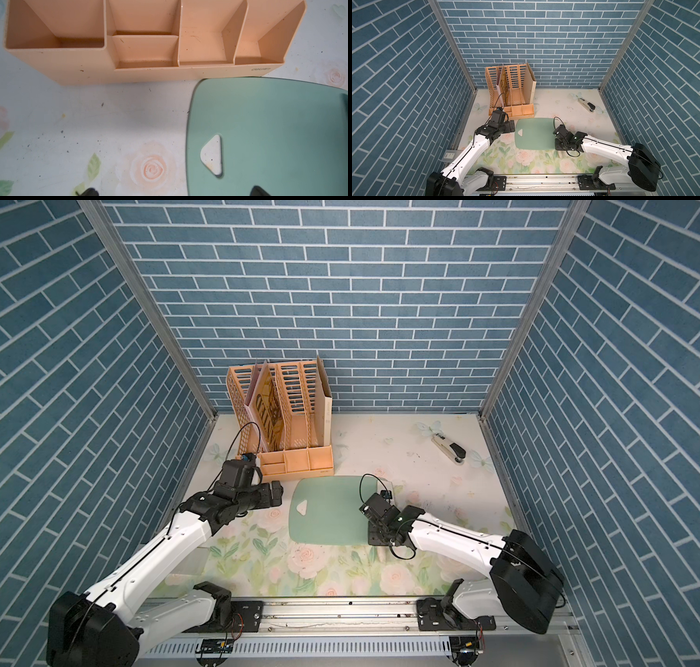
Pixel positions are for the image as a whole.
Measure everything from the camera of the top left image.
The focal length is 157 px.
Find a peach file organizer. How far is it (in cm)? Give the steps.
Location: (80, 66)
Opposite edges: (6, 17), (302, 17)
Size in pixels = 302 − 6 = 296 px
Real size ≈ 32.9 cm
Distance from the camera = focal length × real size ÷ size in pixels = 157 × 32.9 ÷ 296 = 17.5 cm
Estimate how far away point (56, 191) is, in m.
0.195
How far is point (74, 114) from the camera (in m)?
0.216
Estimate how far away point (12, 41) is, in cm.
14.0
